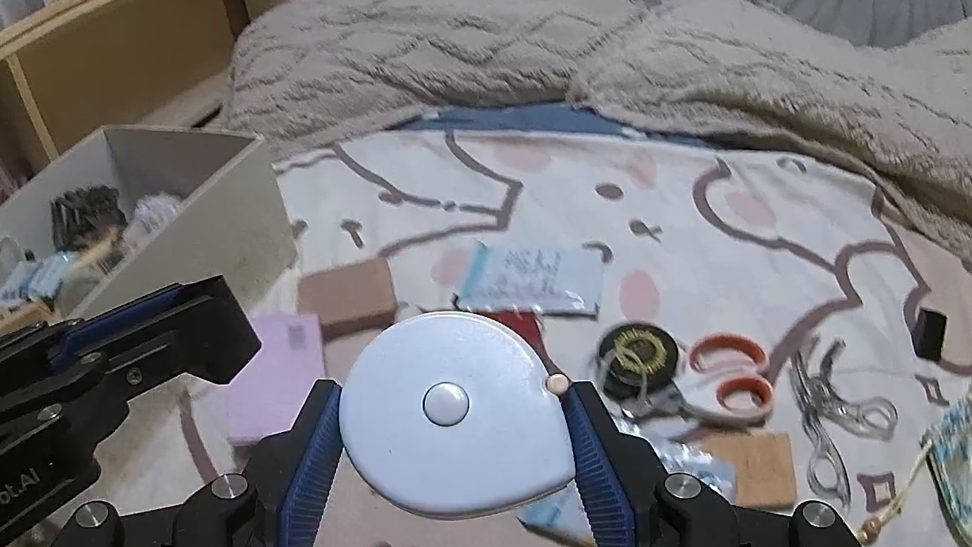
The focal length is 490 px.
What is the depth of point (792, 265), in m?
0.305
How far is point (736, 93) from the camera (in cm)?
41.2
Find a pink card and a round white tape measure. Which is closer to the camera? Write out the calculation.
Pink card: at (259, 403), depth ≈ 27.5 cm
Round white tape measure: at (453, 424), depth ≈ 10.7 cm
Comparison: 10.7 < 27.5
Answer: round white tape measure
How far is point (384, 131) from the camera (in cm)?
57.7
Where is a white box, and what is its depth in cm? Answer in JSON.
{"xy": [233, 227], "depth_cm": 32.9}
